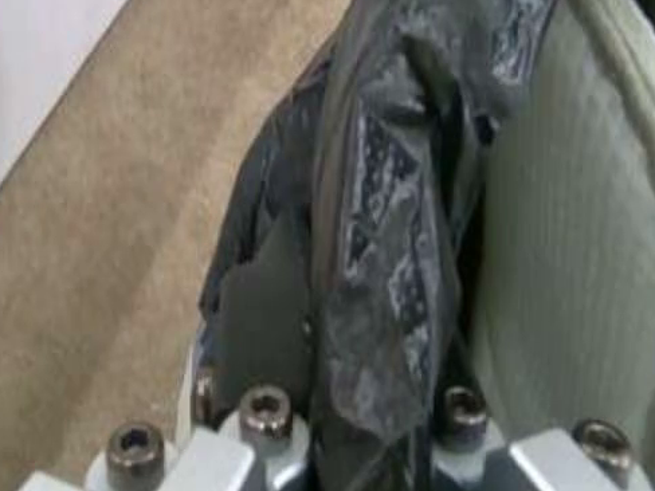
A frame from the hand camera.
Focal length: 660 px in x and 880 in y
### I'd like to know how much farther the point at (62, 175) is than the point at (54, 429) from where the camera is.
(A) 4.3cm
(B) 8.7cm
(B)

### What is the depth value of the point at (55, 160)?
(A) 58.9cm
(B) 90.1cm
(C) 137.9cm
(D) 211.1cm
(A)

### How much distance separates the camera from the point at (168, 329)?
(A) 56.5cm
(B) 99.0cm
(A)

### Depth of the point at (51, 180) from the viewer?
(A) 113.0cm
(B) 29.7cm
(C) 15.3cm
(D) 58.0cm
(D)

### How far is the point at (89, 416) from me, looking through this camera?
(A) 26.3cm
(B) 13.5cm
(C) 51.2cm
(C)

### distance camera the point at (141, 317)
(A) 99.5cm
(B) 56.0cm
(C) 176.8cm
(B)

### Say how far the point at (141, 317) is from the point at (62, 175).
(A) 21.9cm
(B) 7.6cm
(C) 12.9cm
(C)

